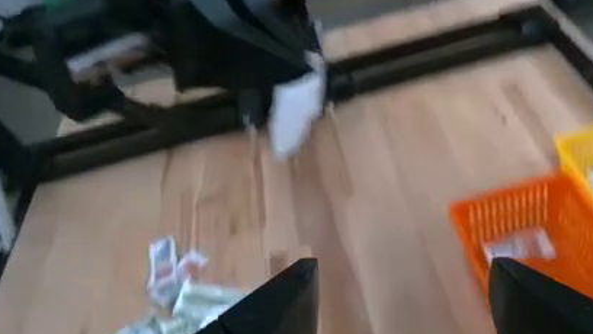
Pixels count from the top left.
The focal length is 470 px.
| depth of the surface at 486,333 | 370 millimetres |
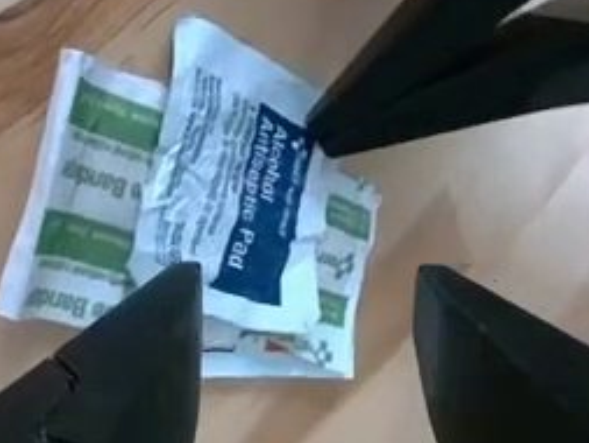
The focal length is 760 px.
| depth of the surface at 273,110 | 143 millimetres |
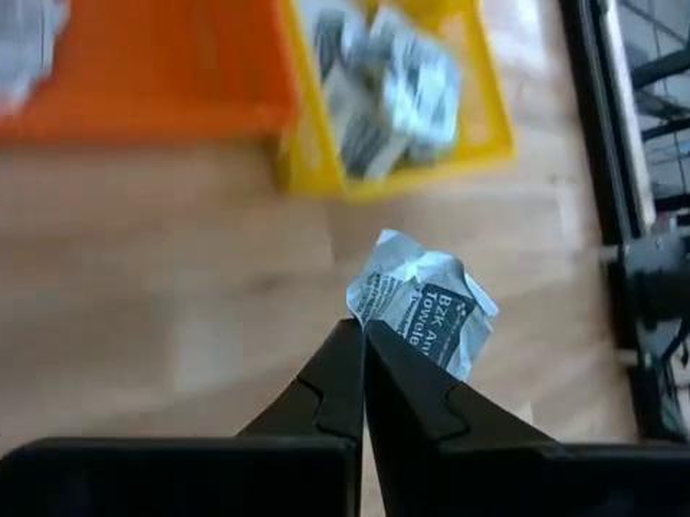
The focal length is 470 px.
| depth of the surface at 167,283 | 193 millimetres |
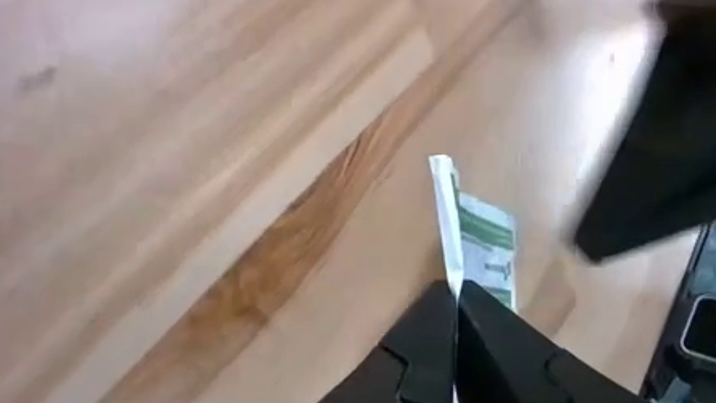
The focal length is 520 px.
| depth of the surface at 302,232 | 117 millimetres |
